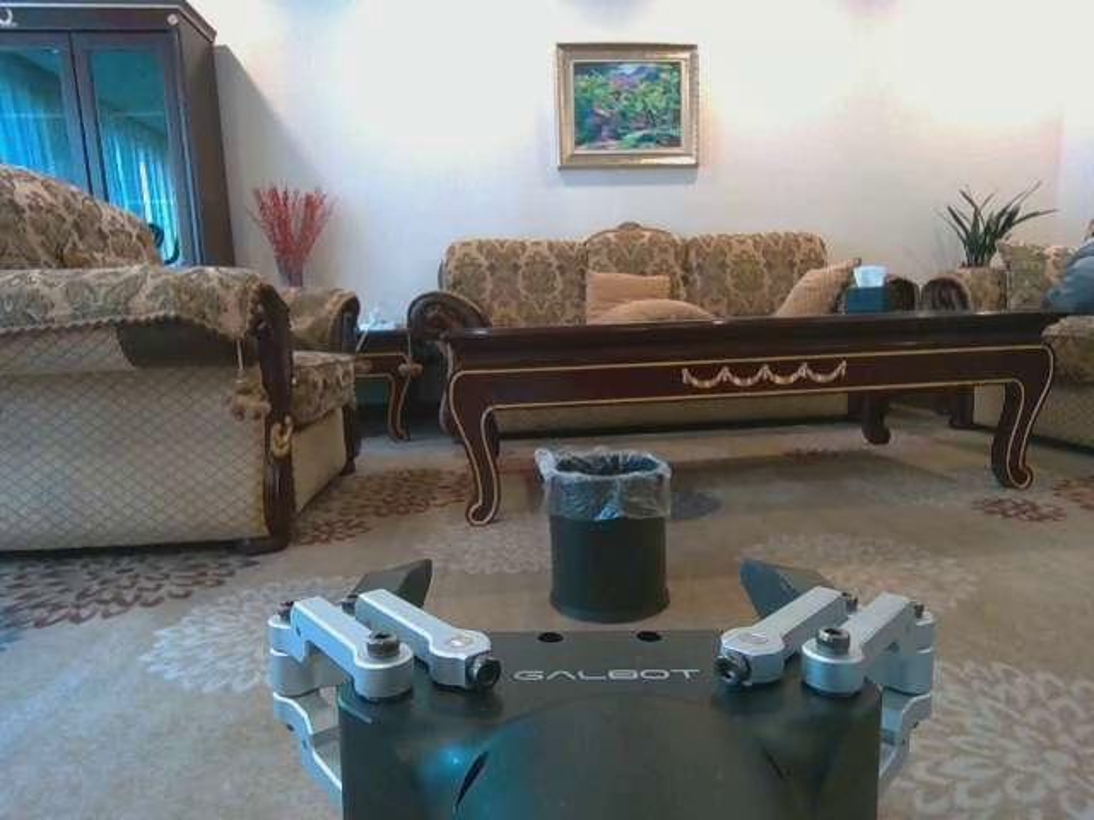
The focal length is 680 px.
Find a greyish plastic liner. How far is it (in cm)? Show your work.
Position in the image: (599, 486)
Edges: (546, 484), (669, 484)
Span in the image = 669 - 546 = 123 px
Real span ≈ 21.9 cm
Distance from the camera = focal length · real span / span in the image = 680 · 21.9 / 123 = 121.1 cm
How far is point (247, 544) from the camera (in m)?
1.61
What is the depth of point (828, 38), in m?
3.80
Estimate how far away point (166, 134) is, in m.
3.24
